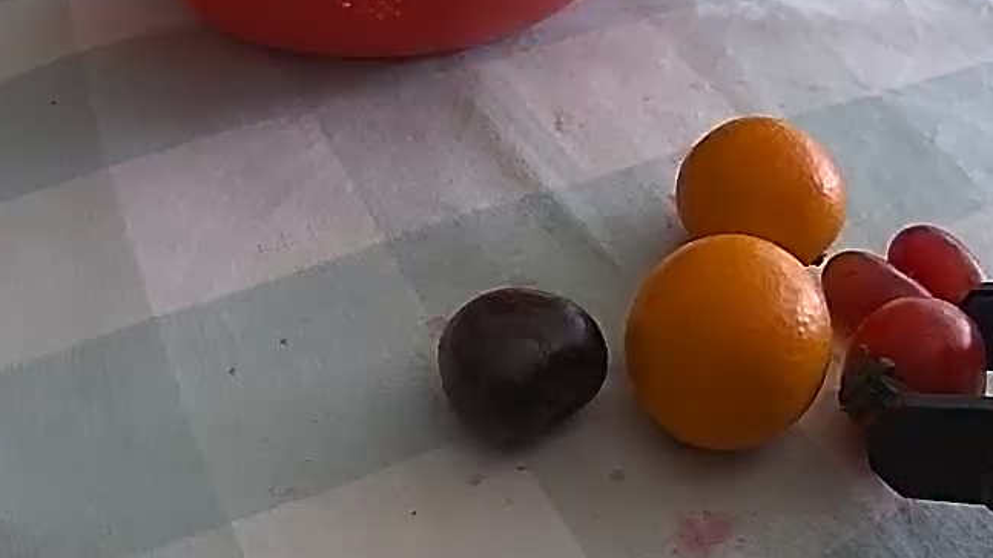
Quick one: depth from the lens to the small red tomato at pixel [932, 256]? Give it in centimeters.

20.8 cm

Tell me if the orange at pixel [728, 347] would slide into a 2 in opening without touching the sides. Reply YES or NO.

YES

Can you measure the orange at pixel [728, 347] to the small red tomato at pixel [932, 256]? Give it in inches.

2.9 in

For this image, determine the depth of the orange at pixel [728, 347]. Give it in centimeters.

16.1 cm

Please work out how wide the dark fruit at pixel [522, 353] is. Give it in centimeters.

3.0 cm

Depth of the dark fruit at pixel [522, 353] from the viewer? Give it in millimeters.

165 mm

